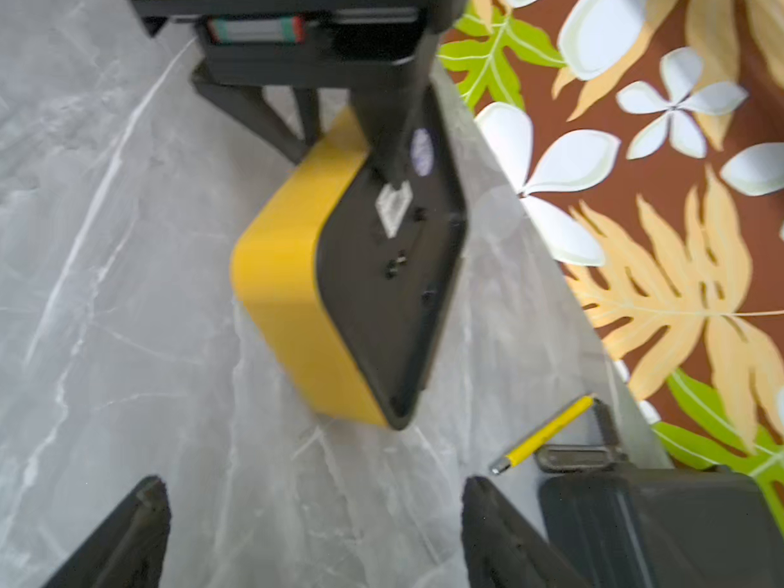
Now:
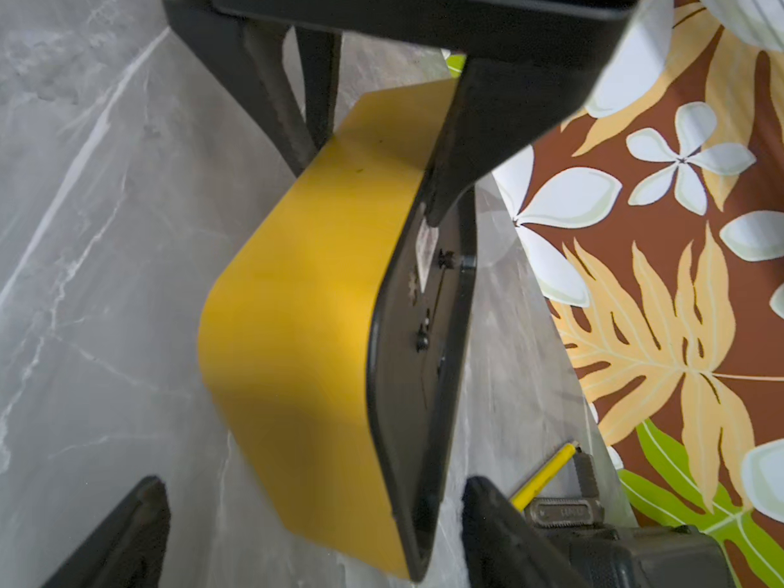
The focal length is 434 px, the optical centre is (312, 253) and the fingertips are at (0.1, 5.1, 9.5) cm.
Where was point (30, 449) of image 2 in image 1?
[82, 404]
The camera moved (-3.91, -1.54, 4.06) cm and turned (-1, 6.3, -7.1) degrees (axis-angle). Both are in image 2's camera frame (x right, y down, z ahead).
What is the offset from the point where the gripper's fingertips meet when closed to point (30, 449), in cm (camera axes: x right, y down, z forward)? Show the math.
Match in image 1: (82, 404)
Lens distortion: small
With the camera's turn undone = (82, 404) rotated by (1, -6.3, 7.1) degrees = (0, 371)
Shift in y = 371 − 449 = -78 px
Pixels from centre = 371 − 253 = 118 px
Depth = (focal length × move down − pixels from centre × move ahead) / shift = (434 × (-1.54) − 118 × 4.06) / (-78) = (-668.36 − 479.08) / (-78) = -1147.44 / (-78) = 14.7 cm
Right of the camera ≈ -9.6 cm
Down from the camera ≈ 6.2 cm
Offset = (right, down, depth) − fingertips = (-9.6, 6.2, 14.7) − (0.1, 5.1, 9.5) = (-9.7, 1.1, 5.2) cm
Between the fingers? no
